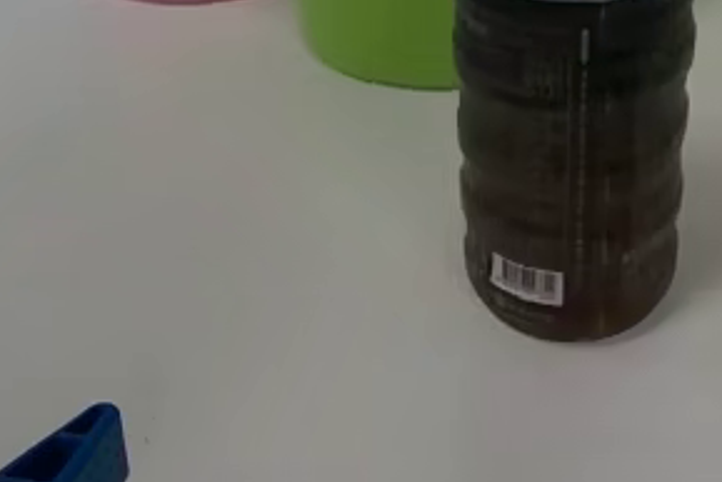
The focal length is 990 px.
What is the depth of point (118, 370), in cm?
30.4
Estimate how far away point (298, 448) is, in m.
0.276
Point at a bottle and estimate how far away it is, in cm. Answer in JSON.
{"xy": [570, 26], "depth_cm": 24.3}
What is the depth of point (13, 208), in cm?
37.6
